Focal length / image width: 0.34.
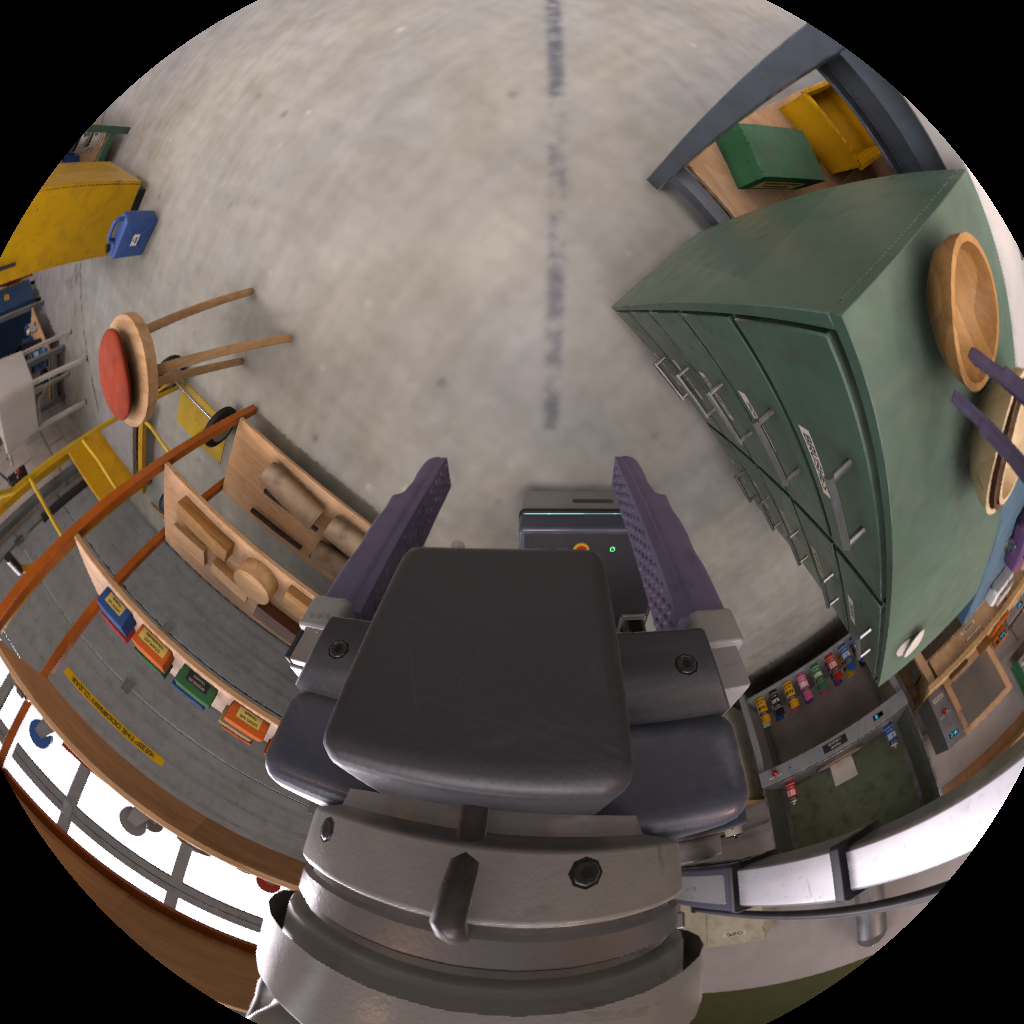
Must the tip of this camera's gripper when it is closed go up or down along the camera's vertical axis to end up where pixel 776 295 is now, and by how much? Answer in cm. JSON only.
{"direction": "up", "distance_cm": 16.9}

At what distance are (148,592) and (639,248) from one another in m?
3.308

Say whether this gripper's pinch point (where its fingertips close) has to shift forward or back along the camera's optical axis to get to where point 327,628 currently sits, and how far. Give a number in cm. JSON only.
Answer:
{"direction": "back", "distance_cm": 10.3}

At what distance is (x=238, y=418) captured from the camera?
3.325 ft

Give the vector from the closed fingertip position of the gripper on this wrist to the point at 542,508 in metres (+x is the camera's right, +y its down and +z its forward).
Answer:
(0.088, 0.009, 0.927)

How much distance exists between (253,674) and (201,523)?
1.754m

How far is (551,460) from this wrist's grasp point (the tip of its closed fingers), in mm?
1021

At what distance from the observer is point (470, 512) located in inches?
51.59

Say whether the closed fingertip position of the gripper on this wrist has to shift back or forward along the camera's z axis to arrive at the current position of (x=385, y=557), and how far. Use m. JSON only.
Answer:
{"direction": "back", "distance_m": 0.066}

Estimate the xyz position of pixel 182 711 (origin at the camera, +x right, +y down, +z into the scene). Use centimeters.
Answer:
(-209.7, 127.0, 119.5)

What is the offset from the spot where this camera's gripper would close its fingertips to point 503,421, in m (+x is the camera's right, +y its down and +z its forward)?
(-0.037, -0.277, 0.939)

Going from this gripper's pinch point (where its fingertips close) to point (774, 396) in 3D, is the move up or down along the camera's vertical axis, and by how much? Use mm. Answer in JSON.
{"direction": "up", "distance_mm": 123}

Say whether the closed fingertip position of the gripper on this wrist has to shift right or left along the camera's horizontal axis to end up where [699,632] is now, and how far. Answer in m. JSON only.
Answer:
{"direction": "right", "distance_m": 0.028}

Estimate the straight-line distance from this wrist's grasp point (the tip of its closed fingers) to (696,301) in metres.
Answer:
0.375

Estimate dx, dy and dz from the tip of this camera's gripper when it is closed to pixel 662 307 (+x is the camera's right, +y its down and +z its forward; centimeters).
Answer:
(24.1, -32.0, 29.8)

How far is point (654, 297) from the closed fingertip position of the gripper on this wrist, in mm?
574

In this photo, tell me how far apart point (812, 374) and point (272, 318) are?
1482mm

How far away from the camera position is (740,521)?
48.32 inches

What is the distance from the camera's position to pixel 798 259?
0.617 feet

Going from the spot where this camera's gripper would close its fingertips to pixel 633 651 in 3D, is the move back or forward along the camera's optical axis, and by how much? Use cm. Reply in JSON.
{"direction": "back", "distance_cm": 11.0}
